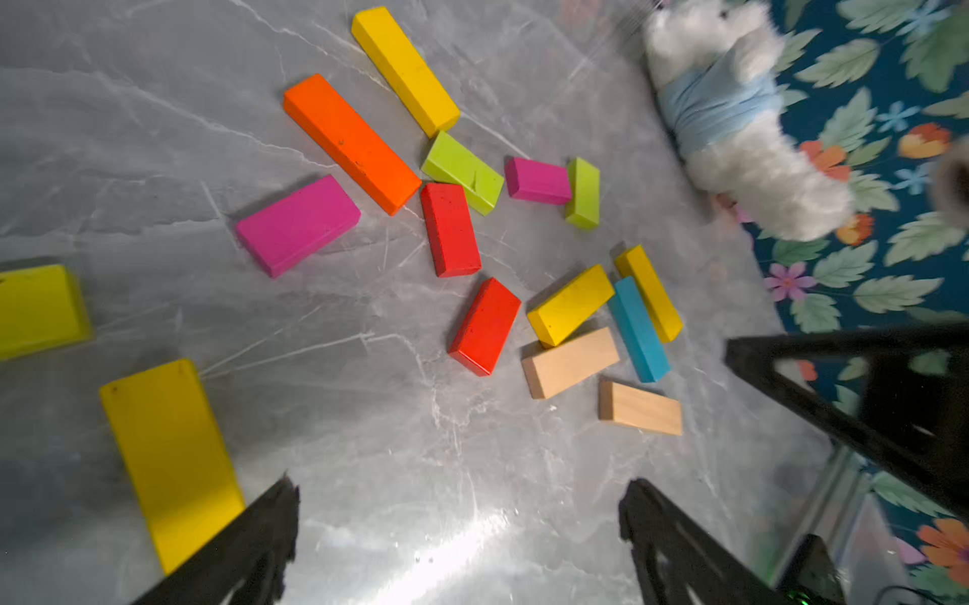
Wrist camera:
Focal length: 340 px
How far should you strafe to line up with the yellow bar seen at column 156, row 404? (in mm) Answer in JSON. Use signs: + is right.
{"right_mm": -130}
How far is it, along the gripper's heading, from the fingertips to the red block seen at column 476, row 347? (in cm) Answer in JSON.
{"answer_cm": 12.3}
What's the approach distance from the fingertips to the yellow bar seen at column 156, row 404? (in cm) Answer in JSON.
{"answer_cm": 4.6}
